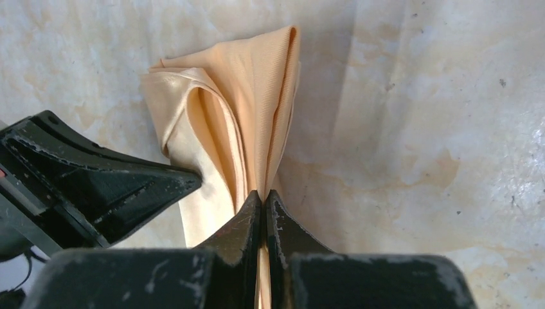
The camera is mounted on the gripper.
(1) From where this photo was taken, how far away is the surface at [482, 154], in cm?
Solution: 13.0 cm from the camera.
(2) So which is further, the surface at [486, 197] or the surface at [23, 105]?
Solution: Looks like the surface at [23, 105].
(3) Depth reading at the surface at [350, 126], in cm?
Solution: Depth: 15.9 cm.
